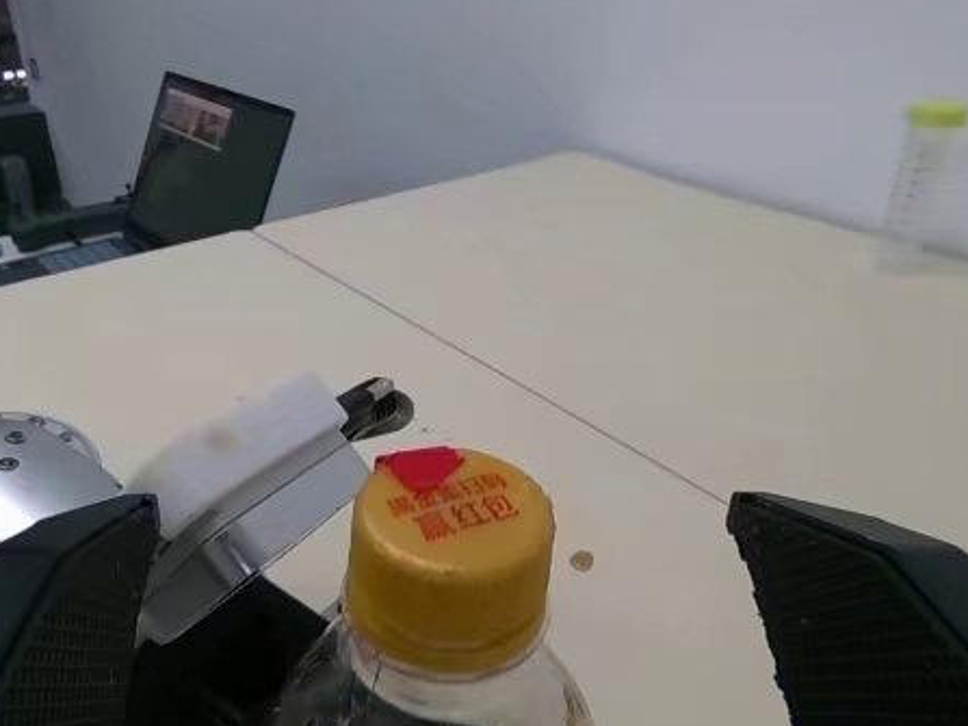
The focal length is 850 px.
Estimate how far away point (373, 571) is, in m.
0.12
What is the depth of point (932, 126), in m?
0.53
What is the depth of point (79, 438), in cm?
21.4
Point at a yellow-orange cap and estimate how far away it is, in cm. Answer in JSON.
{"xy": [451, 538], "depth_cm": 11.3}
